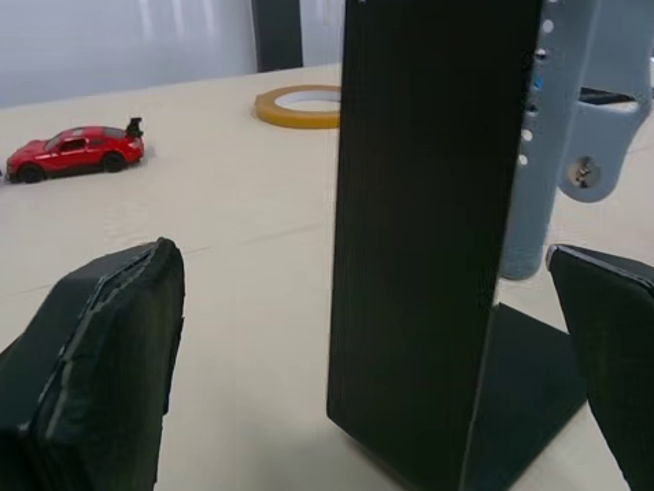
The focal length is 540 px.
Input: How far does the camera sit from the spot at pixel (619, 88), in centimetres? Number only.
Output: 13.5
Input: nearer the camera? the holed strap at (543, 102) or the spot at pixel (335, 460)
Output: holed strap at (543, 102)
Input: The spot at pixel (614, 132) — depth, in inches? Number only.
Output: 5.7
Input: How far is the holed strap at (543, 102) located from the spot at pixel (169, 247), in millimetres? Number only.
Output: 87
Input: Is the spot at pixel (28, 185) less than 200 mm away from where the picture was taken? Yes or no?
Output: No
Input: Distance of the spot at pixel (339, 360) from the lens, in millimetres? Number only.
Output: 157
